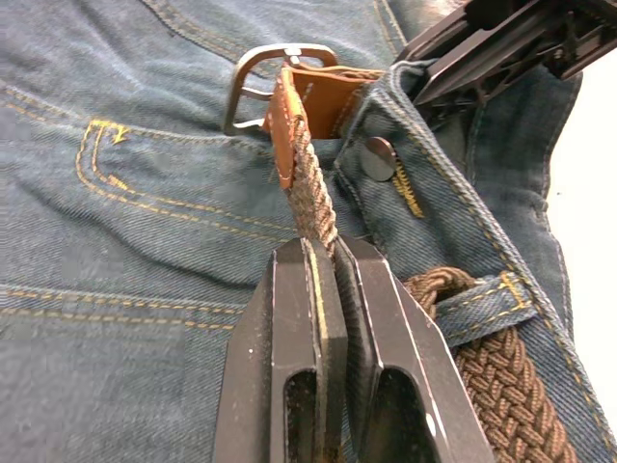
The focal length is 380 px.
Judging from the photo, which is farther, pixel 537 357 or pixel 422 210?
pixel 422 210

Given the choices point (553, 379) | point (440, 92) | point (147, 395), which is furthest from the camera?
point (440, 92)

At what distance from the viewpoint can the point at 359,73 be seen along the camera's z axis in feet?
0.432

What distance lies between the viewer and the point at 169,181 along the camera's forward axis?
0.144 meters

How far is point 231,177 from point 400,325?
4.13 inches

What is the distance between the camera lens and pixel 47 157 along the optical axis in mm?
143

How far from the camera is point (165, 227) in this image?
0.132 meters

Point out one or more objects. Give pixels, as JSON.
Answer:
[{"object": "silver buckle", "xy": [279, 68]}]

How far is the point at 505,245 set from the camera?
0.307ft

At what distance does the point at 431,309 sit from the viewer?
93 mm

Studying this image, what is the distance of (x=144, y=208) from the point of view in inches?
5.33

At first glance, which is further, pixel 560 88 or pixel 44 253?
pixel 560 88

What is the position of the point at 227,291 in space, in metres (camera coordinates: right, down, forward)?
(-0.026, 0.020, 0.126)

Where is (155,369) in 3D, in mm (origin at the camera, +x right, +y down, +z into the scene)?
(-44, 41, 111)

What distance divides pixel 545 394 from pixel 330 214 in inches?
2.51

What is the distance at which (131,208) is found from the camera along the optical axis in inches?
5.29

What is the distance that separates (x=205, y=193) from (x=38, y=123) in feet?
0.244
